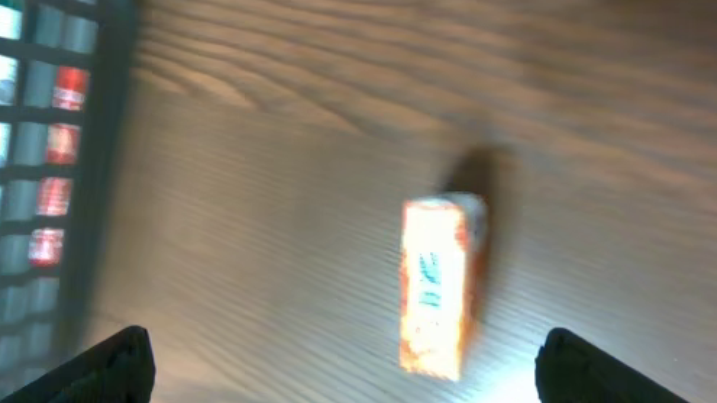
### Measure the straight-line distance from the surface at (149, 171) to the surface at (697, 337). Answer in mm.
Just about 332 mm.

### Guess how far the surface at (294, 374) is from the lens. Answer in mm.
About 292 mm.

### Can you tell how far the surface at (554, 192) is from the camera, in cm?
Somewhere near 22.0 cm.

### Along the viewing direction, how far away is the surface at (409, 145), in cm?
About 24.9 cm from the camera.

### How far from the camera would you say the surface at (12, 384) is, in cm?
Depth: 31.9 cm.

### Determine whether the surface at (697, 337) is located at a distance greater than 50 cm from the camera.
no

